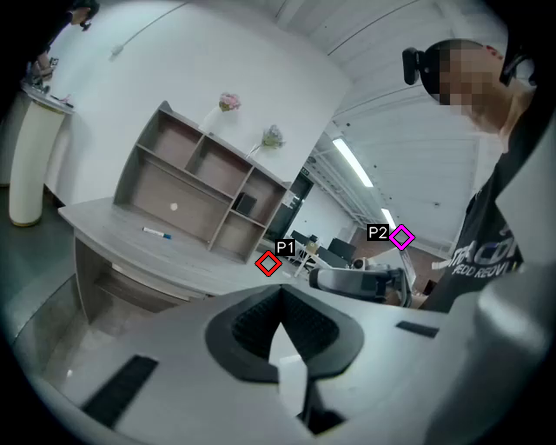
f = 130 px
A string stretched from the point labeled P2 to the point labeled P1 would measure 4.63 m.
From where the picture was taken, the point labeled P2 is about 3.67 m away.
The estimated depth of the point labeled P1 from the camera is 3.04 m.
